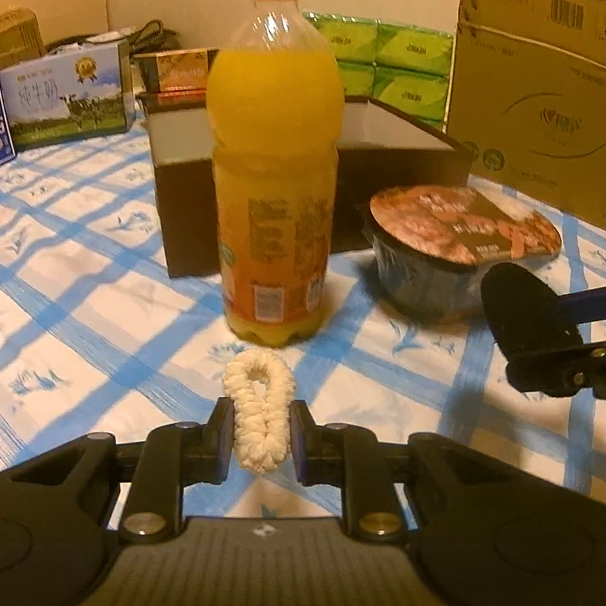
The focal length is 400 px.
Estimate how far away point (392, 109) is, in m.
0.51
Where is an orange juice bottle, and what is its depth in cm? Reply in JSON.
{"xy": [274, 184], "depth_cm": 23.9}
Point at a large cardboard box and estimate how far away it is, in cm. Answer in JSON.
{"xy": [566, 93], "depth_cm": 42.8}
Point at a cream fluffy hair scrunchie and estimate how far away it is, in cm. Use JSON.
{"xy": [259, 401], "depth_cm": 16.1}
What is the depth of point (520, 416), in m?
0.27
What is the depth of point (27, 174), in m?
0.63
